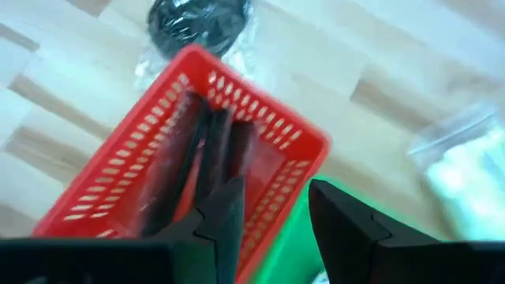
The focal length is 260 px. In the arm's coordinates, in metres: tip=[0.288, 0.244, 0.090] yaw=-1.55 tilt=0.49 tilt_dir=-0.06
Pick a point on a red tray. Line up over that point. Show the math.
Red tray: at (237, 158)
Spot straight below the gripper: (260, 181)
Gap right in the picture ≈ -0.019 m
Gap up in the picture ≈ 0.017 m
Picture right, in the arm's axes = (cos(yaw), sin(yaw)) = (cos(-1.55), sin(-1.55)) = (0.021, -1.000)
Picture up, in the arm's axes = (-sin(yaw), cos(yaw)) = (1.000, 0.021)
Move = gap right · picture right + gap up · picture up = -0.019 · (0.021, -1.000) + 0.017 · (1.000, 0.021) = (0.017, 0.019) m
New position = tip + move = (0.288, 0.244) + (0.017, 0.019) = (0.305, 0.263) m
Length of the move = √(0.017² + 0.019²) = 0.025 m
Already lined up (within 0.02 m)? 0.025 ≥ 0.02, so no
